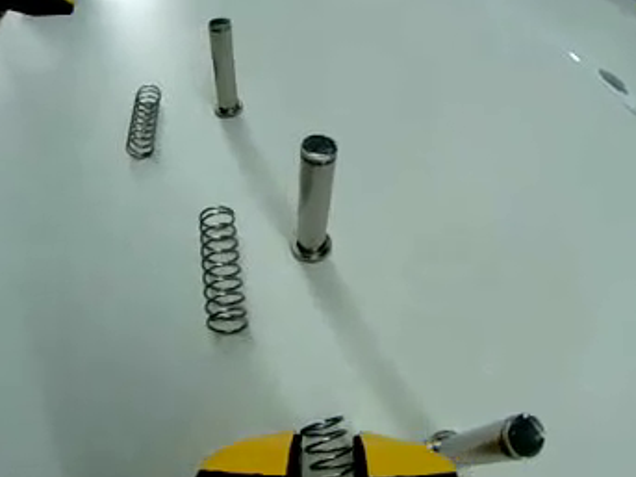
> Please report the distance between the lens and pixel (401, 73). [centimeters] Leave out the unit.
25.1
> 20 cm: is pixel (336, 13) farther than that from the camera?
Yep
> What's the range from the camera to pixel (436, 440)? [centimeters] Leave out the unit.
12.3
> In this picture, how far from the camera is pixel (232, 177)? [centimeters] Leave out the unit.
18.7
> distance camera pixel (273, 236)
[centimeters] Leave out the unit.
17.0
